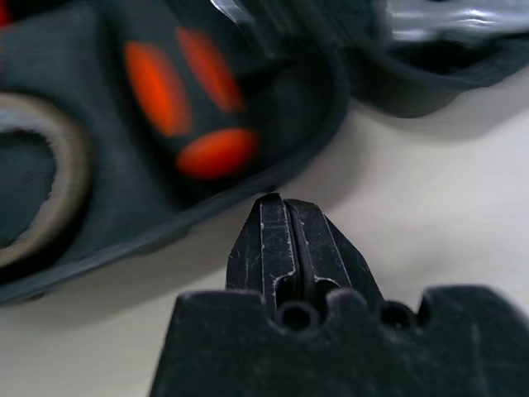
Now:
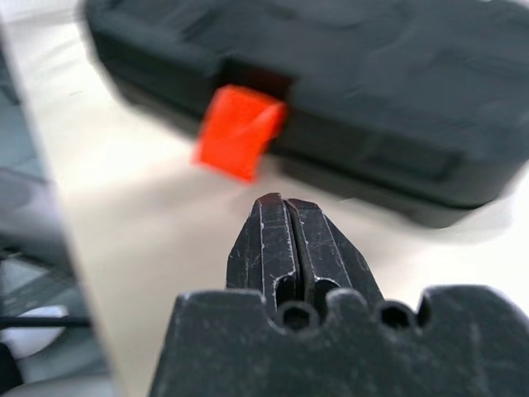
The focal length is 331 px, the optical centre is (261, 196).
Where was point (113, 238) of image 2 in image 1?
out of view
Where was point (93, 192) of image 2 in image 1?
out of view
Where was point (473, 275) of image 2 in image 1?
hidden
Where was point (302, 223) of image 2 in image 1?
on the gripper
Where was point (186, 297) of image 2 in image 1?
on the gripper
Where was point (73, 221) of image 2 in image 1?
out of view
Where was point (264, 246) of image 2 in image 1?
on the gripper
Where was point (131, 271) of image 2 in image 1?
out of view
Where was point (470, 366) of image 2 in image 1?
on the gripper
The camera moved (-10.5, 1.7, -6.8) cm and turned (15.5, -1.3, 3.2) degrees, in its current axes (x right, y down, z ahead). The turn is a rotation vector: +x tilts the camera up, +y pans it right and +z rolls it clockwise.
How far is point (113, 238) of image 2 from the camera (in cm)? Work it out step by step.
Same point in image 1: out of view, so can't triangulate
Estimated depth ≈ 17.0 cm
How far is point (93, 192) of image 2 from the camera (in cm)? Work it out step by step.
Same point in image 1: out of view, so can't triangulate
Estimated depth ≈ 18.5 cm
